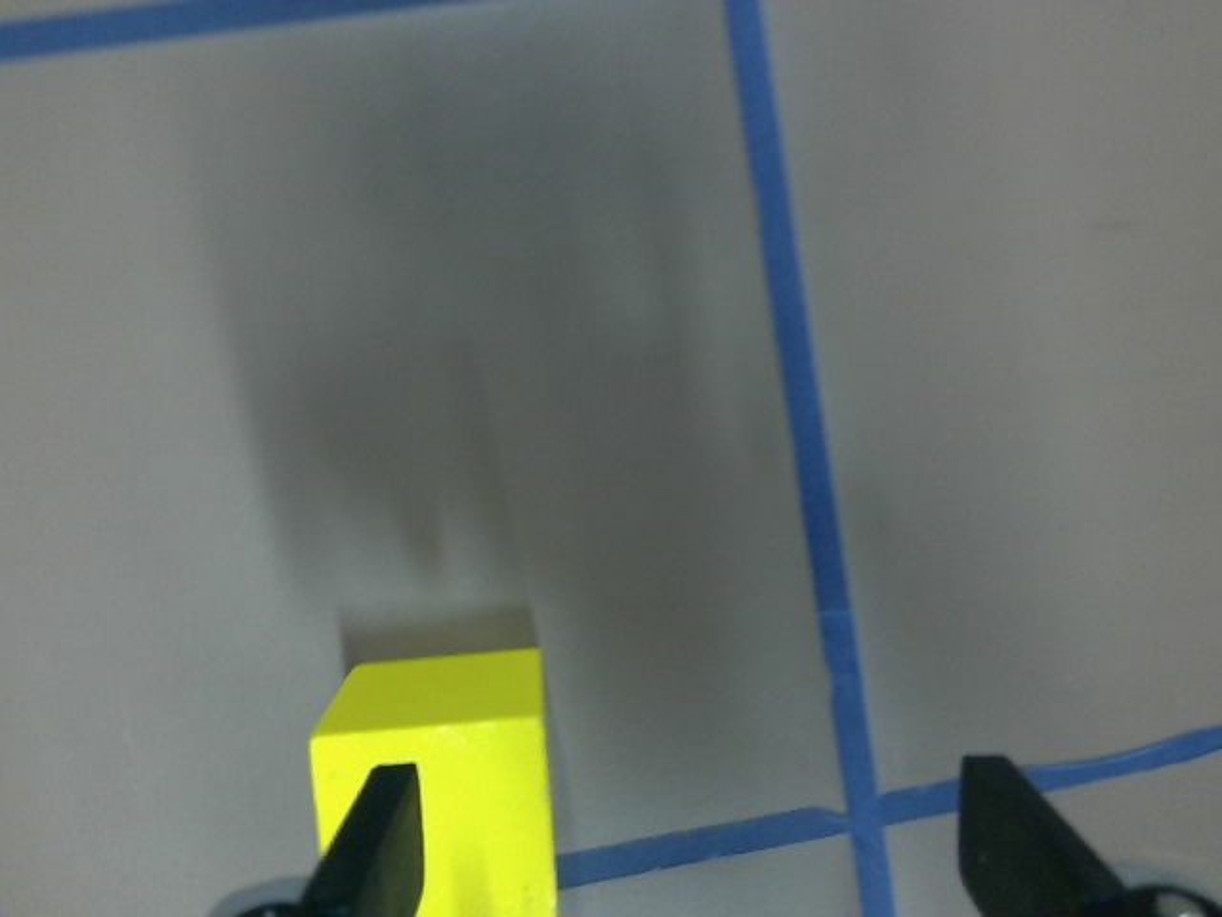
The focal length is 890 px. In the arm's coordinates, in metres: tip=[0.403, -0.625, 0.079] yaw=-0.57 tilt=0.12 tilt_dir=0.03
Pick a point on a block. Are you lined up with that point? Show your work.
Block: pixel (438, 757)
Going straight down, the gripper lands at: (633, 660)
Offset right in the image ~ -0.048 m
Offset up in the image ~ -0.006 m
Image right, in the arm's axes = (cos(yaw), sin(yaw)) = (cos(-0.57), sin(-0.57)) = (0.842, -0.540)
Image up, in the arm's axes = (-sin(yaw), cos(yaw)) = (0.540, 0.842)
Move = offset right * image right + offset up * image up = -0.048 * (0.842, -0.540) + (-0.006) * (0.540, 0.842) = (-0.044, 0.021) m
Goal = tip + move = (0.403, -0.625) + (-0.044, 0.021) = (0.359, -0.604) m
Length of the move = sqrt((-0.044)**2 + 0.021**2) = 0.049 m
Lined up (within 0.02 m)? 0.049 >= 0.02, so no
